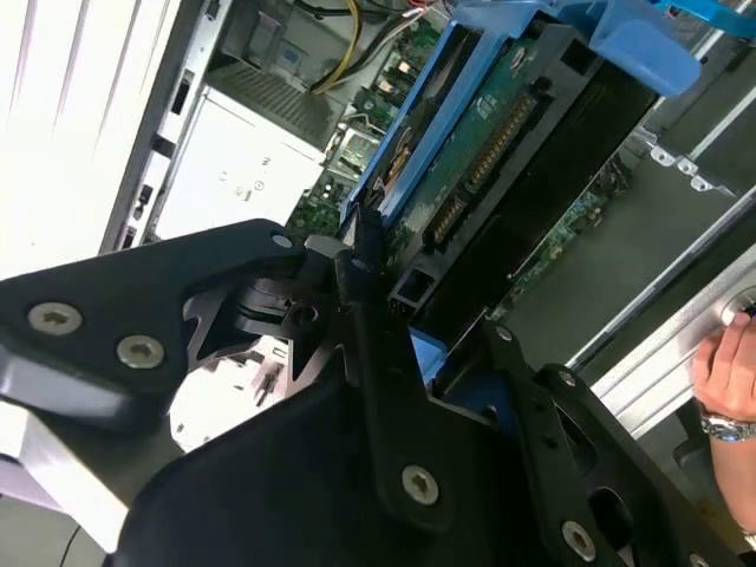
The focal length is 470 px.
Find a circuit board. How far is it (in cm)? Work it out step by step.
Pixel: (489, 123)
Opposite edges: (405, 256), (535, 51)
Size in the image = √((535 − 405)² + (256 − 51)²) = 243 px
True size ≈ 5.7 cm
Distance from the camera = focal length × true size / size in the image = 470 × 5.7 / 243 = 11.0 cm
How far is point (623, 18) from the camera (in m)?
0.09
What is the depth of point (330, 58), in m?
0.40
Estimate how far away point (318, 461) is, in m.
0.07
